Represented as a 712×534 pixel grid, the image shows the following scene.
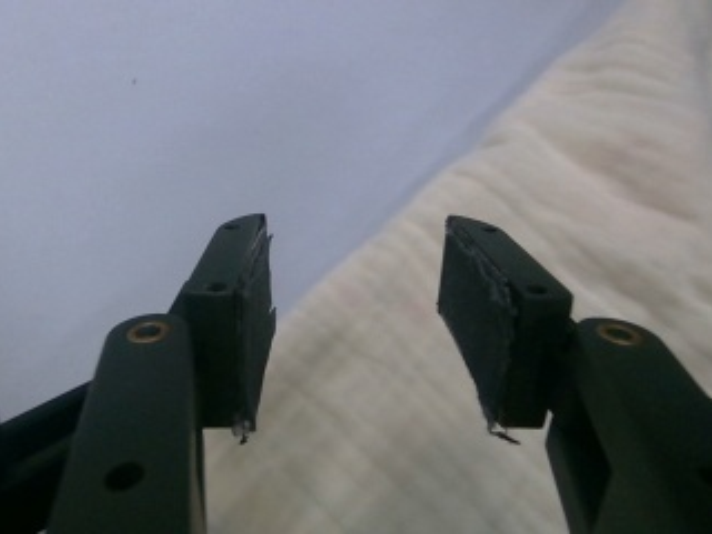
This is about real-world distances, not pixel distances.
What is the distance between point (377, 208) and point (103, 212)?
102 millimetres

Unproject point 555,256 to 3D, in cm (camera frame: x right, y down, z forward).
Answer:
(6.7, -0.3, 16.8)

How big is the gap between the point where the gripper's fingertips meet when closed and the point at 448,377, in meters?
0.066

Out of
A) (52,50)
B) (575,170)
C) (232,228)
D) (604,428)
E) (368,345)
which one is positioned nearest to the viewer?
(604,428)

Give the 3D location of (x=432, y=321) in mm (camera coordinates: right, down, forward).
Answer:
(25, 18, 159)

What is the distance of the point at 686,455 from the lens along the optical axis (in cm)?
5.6

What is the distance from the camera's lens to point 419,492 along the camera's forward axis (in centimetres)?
13.8

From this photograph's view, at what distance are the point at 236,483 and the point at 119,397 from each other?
0.296ft

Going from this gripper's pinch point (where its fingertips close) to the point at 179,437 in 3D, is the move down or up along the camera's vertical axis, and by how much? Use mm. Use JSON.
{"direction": "down", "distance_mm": 25}

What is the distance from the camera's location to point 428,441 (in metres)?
0.143

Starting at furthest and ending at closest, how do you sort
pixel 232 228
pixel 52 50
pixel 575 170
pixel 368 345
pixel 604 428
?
pixel 52 50 → pixel 575 170 → pixel 368 345 → pixel 232 228 → pixel 604 428

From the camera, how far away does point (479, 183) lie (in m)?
0.180

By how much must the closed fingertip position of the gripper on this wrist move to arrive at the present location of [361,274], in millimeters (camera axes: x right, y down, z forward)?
(4, 7, 57)

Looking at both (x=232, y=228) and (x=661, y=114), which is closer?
(x=232, y=228)

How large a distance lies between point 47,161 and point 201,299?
5.98 inches

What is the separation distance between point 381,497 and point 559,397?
77mm

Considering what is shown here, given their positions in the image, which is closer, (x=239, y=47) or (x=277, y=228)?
(x=277, y=228)

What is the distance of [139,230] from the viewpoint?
17.1 centimetres

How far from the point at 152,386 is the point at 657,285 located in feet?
0.531

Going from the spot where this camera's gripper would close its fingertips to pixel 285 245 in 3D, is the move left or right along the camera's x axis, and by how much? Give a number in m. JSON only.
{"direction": "left", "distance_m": 0.023}

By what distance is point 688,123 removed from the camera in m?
0.191

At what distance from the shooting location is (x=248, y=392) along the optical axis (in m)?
0.083

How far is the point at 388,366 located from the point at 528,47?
14.9 cm

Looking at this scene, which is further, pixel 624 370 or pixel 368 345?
pixel 368 345

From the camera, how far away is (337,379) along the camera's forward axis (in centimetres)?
15.1

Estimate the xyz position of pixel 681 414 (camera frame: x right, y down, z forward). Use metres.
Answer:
(0.040, 0.018, 0.061)

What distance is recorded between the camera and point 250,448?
0.142 metres
